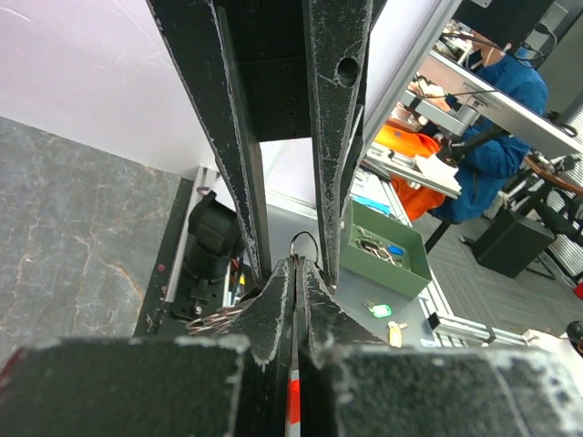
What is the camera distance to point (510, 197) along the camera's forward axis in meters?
3.591

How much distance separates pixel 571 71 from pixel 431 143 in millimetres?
3632

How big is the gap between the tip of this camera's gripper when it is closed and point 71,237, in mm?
529

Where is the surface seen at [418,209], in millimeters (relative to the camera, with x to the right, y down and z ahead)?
(527, -36, 1614)

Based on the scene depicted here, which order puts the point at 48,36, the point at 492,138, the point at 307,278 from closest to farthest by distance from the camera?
the point at 307,278, the point at 48,36, the point at 492,138

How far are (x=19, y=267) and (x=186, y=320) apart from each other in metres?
0.218

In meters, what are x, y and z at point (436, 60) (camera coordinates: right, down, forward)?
(0.319, -0.346, 0.850)

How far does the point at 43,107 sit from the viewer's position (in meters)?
0.746

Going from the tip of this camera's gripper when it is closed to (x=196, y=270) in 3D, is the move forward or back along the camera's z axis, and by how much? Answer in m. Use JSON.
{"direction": "forward", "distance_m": 0.443}

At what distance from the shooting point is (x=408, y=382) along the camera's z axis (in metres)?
0.031

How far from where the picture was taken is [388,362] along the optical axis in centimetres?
3.2

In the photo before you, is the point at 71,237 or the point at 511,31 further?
the point at 511,31

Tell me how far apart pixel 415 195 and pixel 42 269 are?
1.347 metres

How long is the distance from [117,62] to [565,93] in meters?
4.758

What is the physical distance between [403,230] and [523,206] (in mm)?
2918

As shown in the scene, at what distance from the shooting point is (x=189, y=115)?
2.541ft

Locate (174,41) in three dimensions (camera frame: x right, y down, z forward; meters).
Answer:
(-0.038, -0.057, 0.127)

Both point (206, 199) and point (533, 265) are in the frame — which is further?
point (533, 265)

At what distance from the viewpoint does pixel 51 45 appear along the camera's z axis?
2.259 feet

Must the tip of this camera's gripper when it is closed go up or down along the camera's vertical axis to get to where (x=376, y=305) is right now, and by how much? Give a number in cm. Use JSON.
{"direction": "down", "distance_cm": 14.7}

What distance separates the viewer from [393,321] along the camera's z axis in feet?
2.412

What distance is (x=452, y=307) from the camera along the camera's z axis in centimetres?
237.4

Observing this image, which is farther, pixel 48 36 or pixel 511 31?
pixel 511 31

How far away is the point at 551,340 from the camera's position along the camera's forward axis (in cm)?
81.9

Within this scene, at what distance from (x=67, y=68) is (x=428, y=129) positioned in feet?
4.608

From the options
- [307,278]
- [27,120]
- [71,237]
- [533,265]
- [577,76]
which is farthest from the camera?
[577,76]

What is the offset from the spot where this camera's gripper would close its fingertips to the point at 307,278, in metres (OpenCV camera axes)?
(0.003, -0.001, -0.029)
